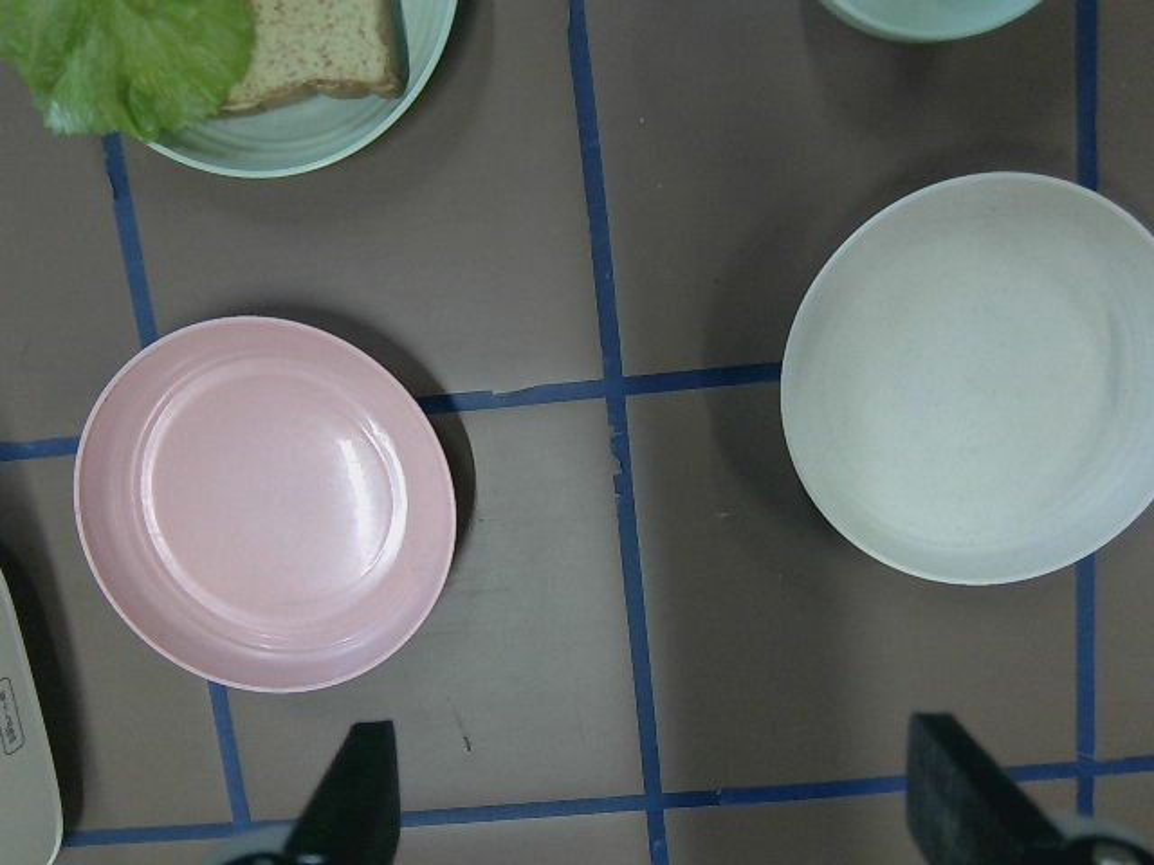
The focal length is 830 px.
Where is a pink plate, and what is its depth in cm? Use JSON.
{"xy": [265, 512], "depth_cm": 45.9}
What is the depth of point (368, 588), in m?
0.46
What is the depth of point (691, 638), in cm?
46.4
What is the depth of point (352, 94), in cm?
40.7
